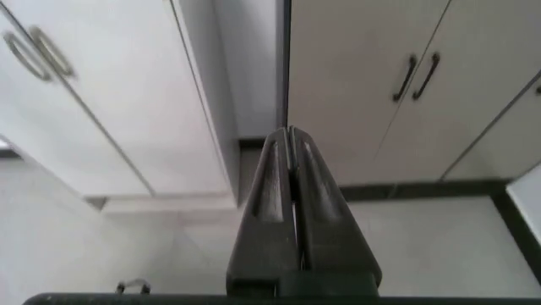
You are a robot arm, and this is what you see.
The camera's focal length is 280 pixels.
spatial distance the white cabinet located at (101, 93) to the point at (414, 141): 36.2 inches.
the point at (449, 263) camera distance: 40.6 inches.
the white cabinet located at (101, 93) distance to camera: 26.0 inches.
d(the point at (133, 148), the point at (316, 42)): 25.1 inches.
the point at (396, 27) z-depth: 21.9 inches.
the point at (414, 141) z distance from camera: 36.3 inches.
